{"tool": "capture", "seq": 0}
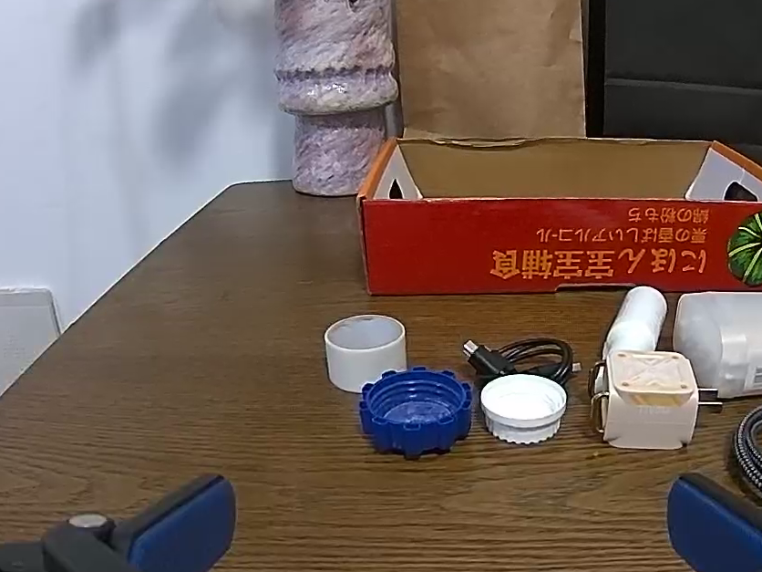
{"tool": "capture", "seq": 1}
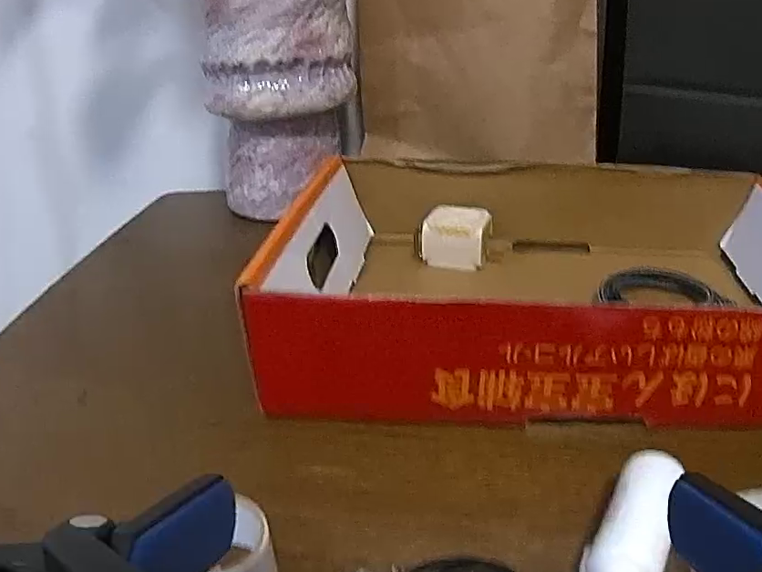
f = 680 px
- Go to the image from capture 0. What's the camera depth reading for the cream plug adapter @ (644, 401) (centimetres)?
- 29.9 centimeters.
